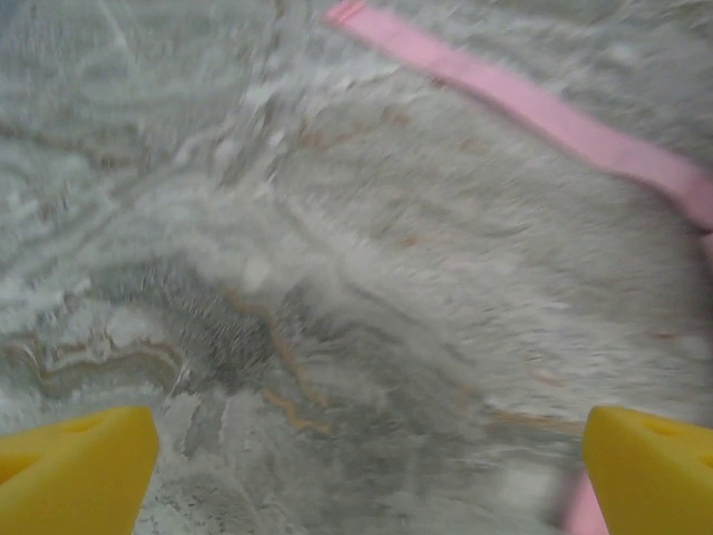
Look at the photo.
the pink strap near [524, 106] depth value: 220mm
the spot at [523, 426] depth value: 151mm
the spot at [624, 232] depth value: 186mm
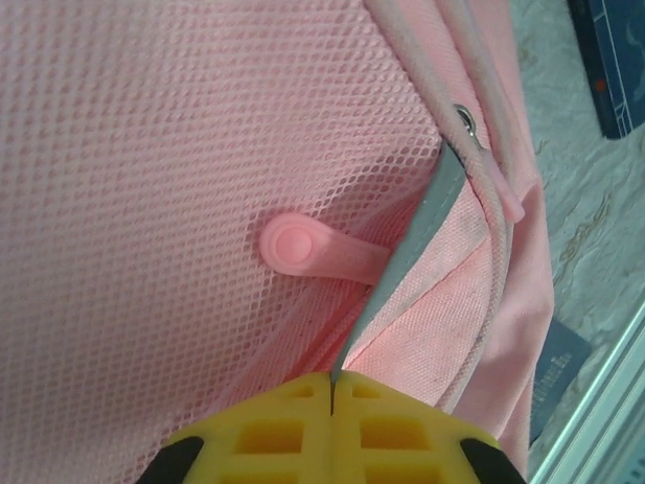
the spot at [391, 23] depth value: 99mm
the spot at [618, 470] depth value: 320mm
the spot at [59, 82] depth value: 77mm
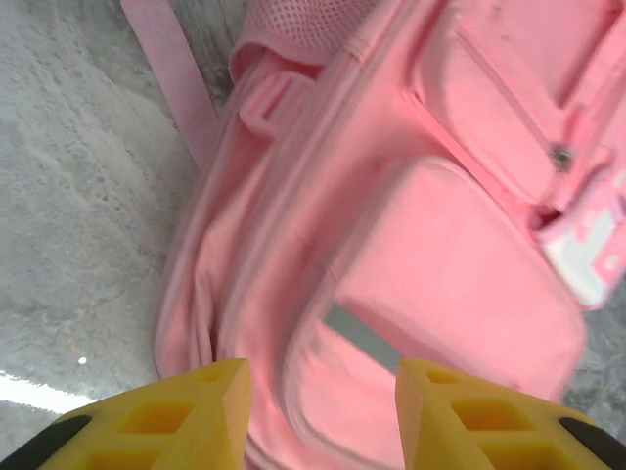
the spot at [106, 196] depth value: 211mm
the pink strap near [171, 78] depth value: 220mm
the spot at [35, 345] depth value: 202mm
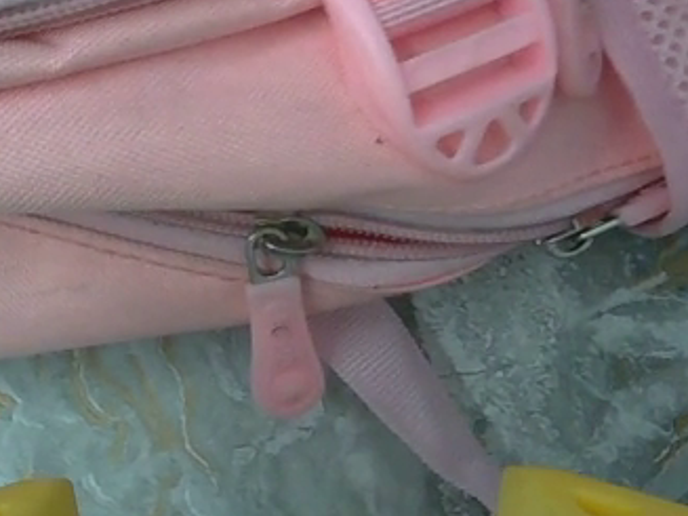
the spot at [268, 304] depth value: 137mm
the spot at [619, 403] depth value: 192mm
the spot at [62, 188] depth value: 105mm
